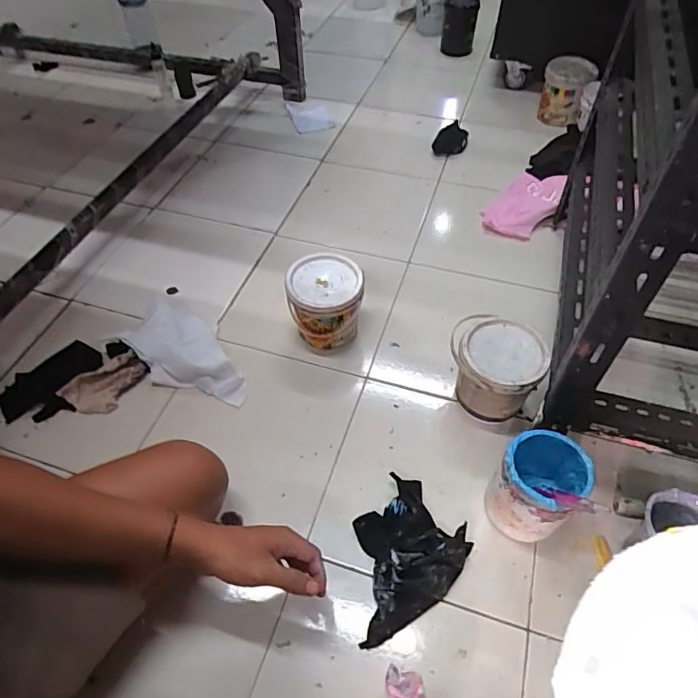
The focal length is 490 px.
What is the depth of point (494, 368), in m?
0.69
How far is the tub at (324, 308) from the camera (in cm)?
85.7
